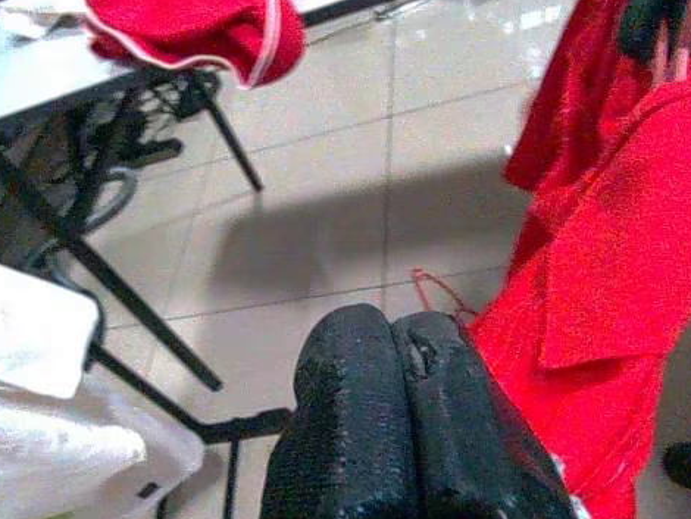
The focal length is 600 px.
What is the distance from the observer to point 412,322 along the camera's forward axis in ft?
0.268

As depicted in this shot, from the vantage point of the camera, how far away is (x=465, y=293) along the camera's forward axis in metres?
1.124

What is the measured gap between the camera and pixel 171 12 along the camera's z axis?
1.828ft

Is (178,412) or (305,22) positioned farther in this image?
(178,412)

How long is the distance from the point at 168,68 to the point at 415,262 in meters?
0.753

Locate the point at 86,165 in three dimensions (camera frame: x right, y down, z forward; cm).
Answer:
(-39.9, -14.4, 91.2)

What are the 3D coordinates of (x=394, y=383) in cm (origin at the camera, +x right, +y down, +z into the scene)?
(0.6, 1.5, 6.9)

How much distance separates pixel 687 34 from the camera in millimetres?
257

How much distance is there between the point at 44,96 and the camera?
62.6 cm

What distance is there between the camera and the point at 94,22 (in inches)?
22.60

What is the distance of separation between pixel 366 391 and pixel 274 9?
49.2cm

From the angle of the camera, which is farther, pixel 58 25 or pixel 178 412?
pixel 178 412

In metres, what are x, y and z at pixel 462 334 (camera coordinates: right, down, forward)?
(0.016, 0.010, 0.081)

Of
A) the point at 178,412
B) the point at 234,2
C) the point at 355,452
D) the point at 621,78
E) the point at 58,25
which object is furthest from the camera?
the point at 178,412

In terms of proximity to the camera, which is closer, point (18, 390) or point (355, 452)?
point (355, 452)

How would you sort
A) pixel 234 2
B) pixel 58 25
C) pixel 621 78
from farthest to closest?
pixel 58 25 > pixel 234 2 > pixel 621 78

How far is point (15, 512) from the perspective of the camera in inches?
23.10

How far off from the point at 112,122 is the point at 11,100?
0.325 metres

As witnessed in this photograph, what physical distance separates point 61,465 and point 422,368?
0.604 meters

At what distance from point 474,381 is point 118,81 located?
1.999 ft

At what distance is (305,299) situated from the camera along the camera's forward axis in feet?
4.091

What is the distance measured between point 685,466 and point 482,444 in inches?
35.63

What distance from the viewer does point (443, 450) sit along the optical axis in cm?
6.1
